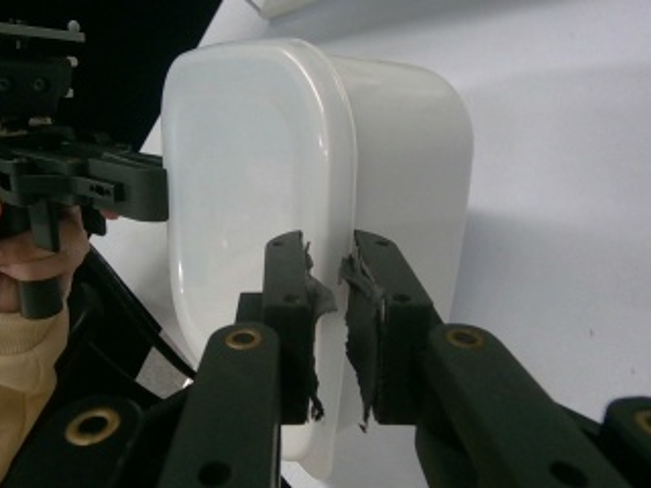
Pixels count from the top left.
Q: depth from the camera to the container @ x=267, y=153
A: I'd estimate 12.9 cm.
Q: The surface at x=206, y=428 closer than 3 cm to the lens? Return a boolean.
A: False
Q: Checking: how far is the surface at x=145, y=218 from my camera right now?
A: Roughly 19.2 cm.
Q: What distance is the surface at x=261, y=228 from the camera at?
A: Roughly 15.1 cm.
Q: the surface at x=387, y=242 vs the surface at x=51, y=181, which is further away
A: The surface at x=51, y=181, I'd say.
